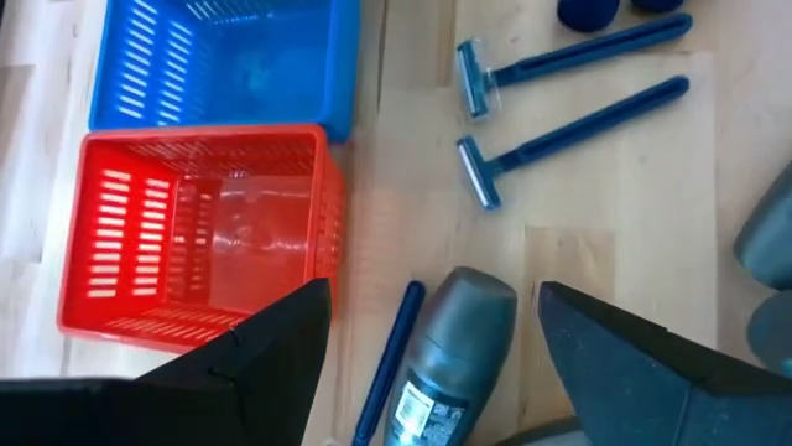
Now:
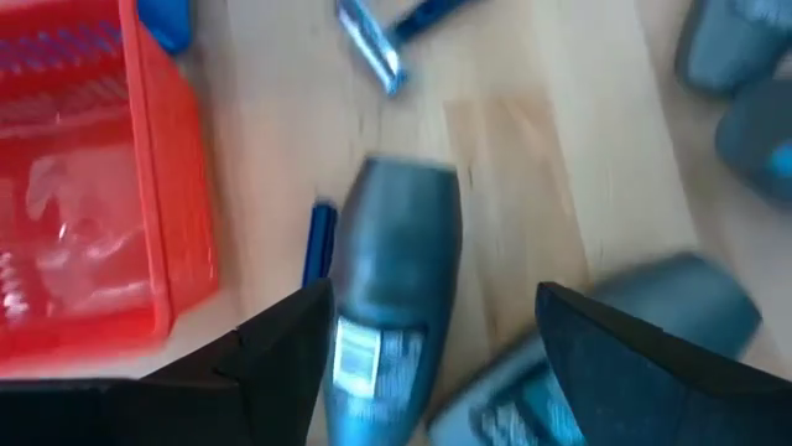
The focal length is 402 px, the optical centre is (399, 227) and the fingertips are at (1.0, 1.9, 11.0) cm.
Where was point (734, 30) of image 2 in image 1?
[789, 243]
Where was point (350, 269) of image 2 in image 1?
[424, 349]
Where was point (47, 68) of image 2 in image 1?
[257, 155]
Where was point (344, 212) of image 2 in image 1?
[429, 304]
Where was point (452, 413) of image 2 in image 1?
out of view
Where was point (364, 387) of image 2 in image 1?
[415, 426]
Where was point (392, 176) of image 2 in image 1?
[469, 293]
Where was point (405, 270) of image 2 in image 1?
[462, 363]
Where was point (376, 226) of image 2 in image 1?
[450, 325]
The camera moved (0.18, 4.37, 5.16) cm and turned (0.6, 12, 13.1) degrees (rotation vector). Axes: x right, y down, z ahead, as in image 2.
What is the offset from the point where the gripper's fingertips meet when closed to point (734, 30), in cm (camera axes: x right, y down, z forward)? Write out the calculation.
In image 1: (789, 243)
Lens distortion: small
Corrected for the turn = (789, 243) rotated by (-0.6, -12, -13.1) degrees = (647, 178)
Disparity in y = 178 - 30 = 148 px
Pixels from centre = 178 - 227 = -49 px
Depth = (focal length * move down - pixels from centre * move ahead) / disparity = (402 * 4.37 - (-49) * 5.16) / 148 = (1756.74 - (-252.84)) / 148 = 2009.58 / 148 = 13.6 cm
Right of the camera ≈ 11.5 cm
Down from the camera ≈ -6.7 cm
From the fingertips = (right, down, depth) - fingertips = (11.5, -6.7, 13.6) - (1.0, 1.9, 11.0) = (10.5, -8.6, 2.6) cm
Would closing now pinch that exact spot? no
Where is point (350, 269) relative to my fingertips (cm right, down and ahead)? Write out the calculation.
In image 1: (424, 349)
Lens distortion: small
Corrected for the turn = (424, 349) rotated by (-0.6, -12, -13.1) degrees = (368, 355)
Disparity in y = 355 - 269 = 86 px
Pixels from centre = 355 - 227 = 128 px
Depth = (focal length * move down - pixels from centre * move ahead) / disparity = (402 * 4.37 - 128 * 5.16) / 86 = (1756.74 - 660.48) / 86 = 1096.26 / 86 = 12.7 cm
Right of the camera = (x - centre x) * depth / focal length = (350 - 399) * 12.7 / 402 = -1.5 cm
Down from the camera = (y - centre y) * depth / focal length = (269 - 227) * 12.7 / 402 = 1.3 cm
From the fingertips = (right, down, depth) - fingertips = (-1.5, 1.3, 12.7) - (1.0, 1.9, 11.0) = (-2.5, -0.6, 1.7) cm
Would closing now pinch that exact spot? no
